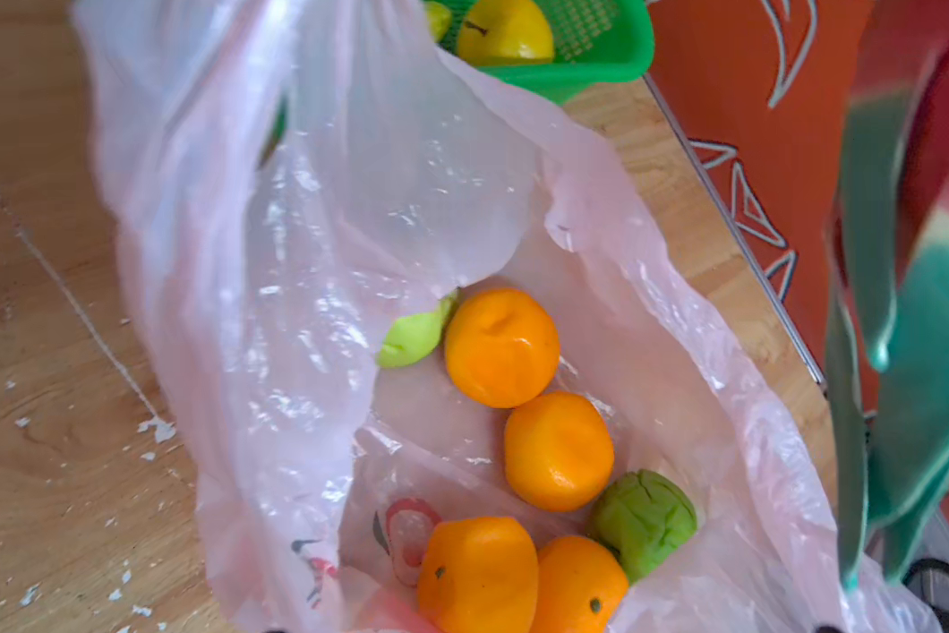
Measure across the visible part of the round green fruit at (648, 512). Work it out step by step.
True size ≈ 6.0 cm
Endpoints: (609, 548), (677, 487)
Size in pixels = √((677 - 609)² + (548 - 487)²) = 91 px
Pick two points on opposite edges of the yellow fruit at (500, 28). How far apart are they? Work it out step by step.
True size ≈ 7.3 cm
Endpoints: (459, 32), (549, 25)
Size in pixels = √((549 - 459)² + (32 - 25)²) = 90 px
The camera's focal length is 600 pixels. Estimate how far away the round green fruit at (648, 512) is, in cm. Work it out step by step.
Depth = focal length · true size / size in pixels = 600 · 6.0 / 91 = 39.6 cm
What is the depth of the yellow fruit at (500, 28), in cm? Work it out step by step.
Depth = focal length · true size / size in pixels = 600 · 7.3 / 90 = 48.7 cm
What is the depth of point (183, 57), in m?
0.116
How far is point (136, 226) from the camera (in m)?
0.128
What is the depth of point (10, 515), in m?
0.279
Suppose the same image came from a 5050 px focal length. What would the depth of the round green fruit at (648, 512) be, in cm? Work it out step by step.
Depth = focal length · true size / size in pixels = 5050 · 6.0 / 91 = 333.0 cm
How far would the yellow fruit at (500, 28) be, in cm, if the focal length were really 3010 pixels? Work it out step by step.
Depth = focal length · true size / size in pixels = 3010 · 7.3 / 90 = 244.1 cm
